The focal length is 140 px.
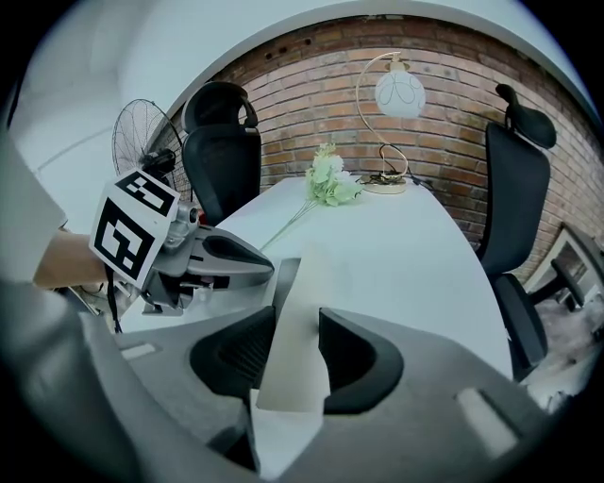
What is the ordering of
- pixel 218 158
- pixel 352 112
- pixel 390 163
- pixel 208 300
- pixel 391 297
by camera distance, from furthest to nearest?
1. pixel 390 163
2. pixel 352 112
3. pixel 218 158
4. pixel 208 300
5. pixel 391 297

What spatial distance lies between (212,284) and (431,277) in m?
0.278

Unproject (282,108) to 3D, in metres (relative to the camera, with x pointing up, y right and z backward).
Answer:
(0.616, -0.083, -0.535)

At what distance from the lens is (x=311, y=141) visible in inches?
23.31

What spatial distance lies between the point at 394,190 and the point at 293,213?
309mm

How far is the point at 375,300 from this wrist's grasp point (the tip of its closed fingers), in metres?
0.111

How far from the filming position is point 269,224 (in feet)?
1.114

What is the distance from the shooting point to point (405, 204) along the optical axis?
1.047 feet

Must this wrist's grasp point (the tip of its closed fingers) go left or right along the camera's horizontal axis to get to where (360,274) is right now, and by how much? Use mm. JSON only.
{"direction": "right", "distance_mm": 91}

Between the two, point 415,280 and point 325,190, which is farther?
point 325,190

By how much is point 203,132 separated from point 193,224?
0.289 m

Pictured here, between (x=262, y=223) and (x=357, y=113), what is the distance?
0.577 m

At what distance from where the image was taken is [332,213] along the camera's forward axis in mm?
333

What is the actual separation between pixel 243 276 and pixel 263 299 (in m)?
0.054

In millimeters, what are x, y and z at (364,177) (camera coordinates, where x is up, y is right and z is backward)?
(208, 216, -437)

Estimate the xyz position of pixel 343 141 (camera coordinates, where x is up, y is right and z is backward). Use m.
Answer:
(0.426, 0.190, -0.541)

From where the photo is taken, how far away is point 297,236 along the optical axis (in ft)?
0.935

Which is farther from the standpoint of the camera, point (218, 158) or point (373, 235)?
point (218, 158)

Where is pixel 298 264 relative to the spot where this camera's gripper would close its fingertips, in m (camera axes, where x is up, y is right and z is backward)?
(0.014, 0.004, -0.118)

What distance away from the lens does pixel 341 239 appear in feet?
0.843

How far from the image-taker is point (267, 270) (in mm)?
175

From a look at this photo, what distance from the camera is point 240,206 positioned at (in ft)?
1.739

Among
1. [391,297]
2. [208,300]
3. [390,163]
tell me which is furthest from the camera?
[390,163]

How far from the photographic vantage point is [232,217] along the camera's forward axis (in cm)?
41.8

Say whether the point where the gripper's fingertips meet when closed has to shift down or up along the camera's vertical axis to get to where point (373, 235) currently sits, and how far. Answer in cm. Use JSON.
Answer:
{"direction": "up", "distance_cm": 6.1}

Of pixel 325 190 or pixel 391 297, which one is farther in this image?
pixel 325 190

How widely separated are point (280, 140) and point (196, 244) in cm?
71.2
